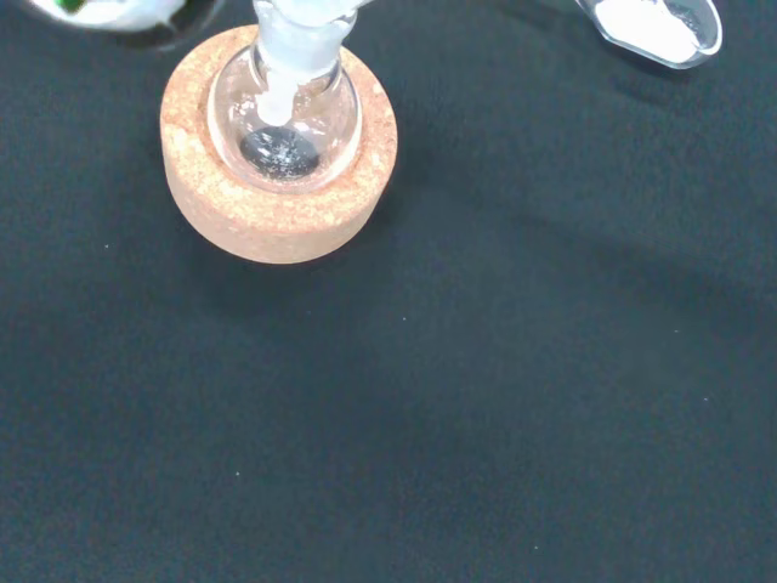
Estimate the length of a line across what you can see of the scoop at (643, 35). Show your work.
Actual size ≈ 5.4 cm
Edge pixels: (600, 35), (722, 35)
Size in the image = 722 − 600 = 122 px
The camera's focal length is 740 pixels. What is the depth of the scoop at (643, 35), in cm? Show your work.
Depth = focal length × actual size ÷ size in the image = 740 × 5.4 ÷ 122 = 32.8 cm
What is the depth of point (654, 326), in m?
0.292
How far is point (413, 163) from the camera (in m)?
0.288
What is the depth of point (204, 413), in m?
0.242
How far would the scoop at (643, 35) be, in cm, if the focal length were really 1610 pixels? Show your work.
Depth = focal length × actual size ÷ size in the image = 1610 × 5.4 ÷ 122 = 71.3 cm
